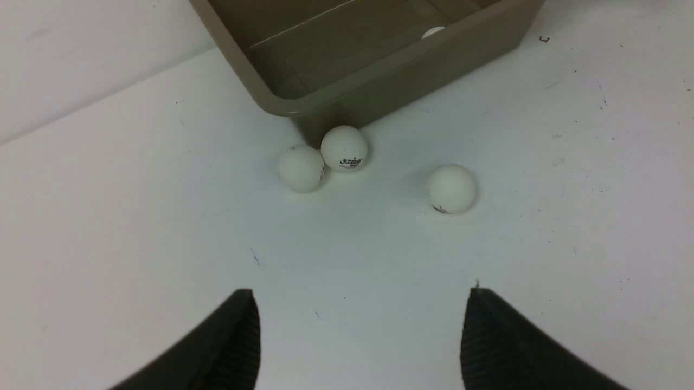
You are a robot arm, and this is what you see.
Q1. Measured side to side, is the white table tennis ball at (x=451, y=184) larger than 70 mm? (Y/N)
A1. N

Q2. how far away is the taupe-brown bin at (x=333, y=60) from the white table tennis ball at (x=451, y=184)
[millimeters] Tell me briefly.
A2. Roughly 211 mm.

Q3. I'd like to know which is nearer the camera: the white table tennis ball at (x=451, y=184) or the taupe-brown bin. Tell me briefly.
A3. The white table tennis ball is closest.

